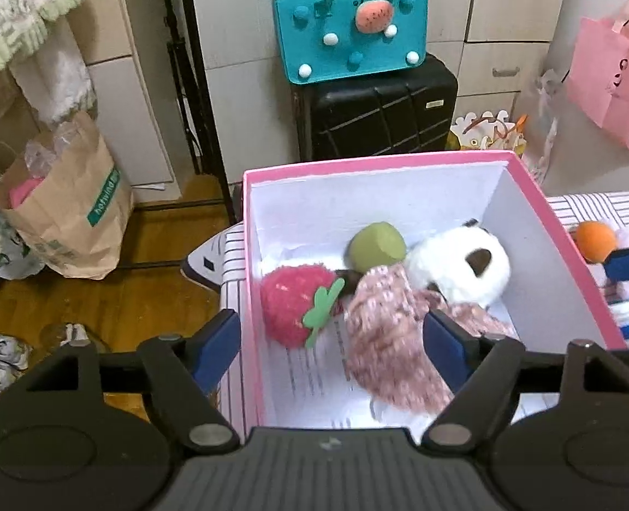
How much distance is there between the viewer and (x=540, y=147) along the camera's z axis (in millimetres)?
1124

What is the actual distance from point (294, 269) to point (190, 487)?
249mm

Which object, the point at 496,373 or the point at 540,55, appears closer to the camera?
the point at 496,373

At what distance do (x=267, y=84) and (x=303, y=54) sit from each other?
243 millimetres

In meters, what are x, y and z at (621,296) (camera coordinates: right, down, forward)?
(0.288, 0.045, 0.303)

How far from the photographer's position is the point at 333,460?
0.054 metres

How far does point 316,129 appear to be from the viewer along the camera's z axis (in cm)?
81.2

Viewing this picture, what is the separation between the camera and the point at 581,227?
1.136 feet

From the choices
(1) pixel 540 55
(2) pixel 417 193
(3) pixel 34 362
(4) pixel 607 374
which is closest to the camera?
(4) pixel 607 374

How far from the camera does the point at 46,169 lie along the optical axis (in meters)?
0.771

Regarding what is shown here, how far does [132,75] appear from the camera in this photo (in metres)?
0.919

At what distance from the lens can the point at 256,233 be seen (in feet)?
0.966

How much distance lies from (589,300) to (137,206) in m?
1.315

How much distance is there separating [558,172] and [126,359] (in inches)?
54.84

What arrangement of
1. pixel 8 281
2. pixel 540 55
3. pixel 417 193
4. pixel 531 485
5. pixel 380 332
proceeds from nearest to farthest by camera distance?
pixel 531 485
pixel 380 332
pixel 417 193
pixel 540 55
pixel 8 281

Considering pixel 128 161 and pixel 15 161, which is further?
pixel 128 161

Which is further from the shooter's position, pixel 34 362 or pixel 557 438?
pixel 34 362

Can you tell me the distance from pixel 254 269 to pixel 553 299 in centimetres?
20.6

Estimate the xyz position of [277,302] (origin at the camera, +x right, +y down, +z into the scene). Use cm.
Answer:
(-2.6, 3.3, 28.4)

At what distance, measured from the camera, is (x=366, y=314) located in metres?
0.225

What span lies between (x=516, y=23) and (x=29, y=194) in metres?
1.315

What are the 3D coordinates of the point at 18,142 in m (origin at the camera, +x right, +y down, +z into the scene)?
(-0.832, -0.293, 0.883)

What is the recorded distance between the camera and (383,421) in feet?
0.883
